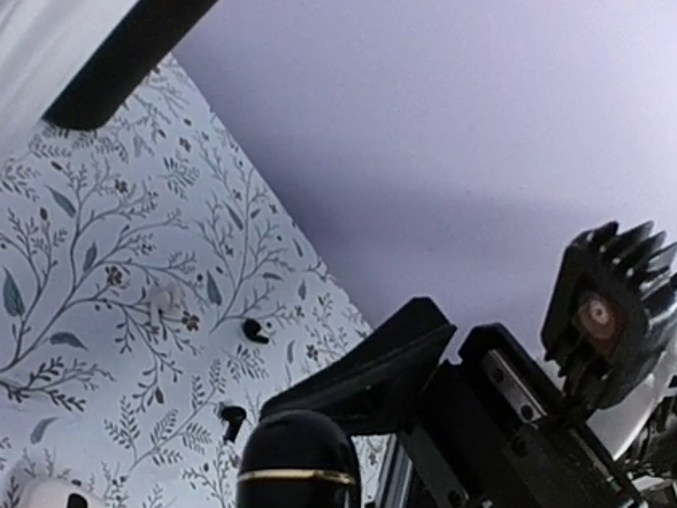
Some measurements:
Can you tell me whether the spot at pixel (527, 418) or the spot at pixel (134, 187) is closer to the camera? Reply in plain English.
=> That's the spot at pixel (527, 418).
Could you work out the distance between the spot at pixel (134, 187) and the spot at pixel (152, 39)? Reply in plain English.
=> Somewhere around 134 mm.
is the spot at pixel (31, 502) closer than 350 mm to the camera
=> yes
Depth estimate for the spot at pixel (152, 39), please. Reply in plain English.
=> The spot at pixel (152, 39) sits about 361 mm away.
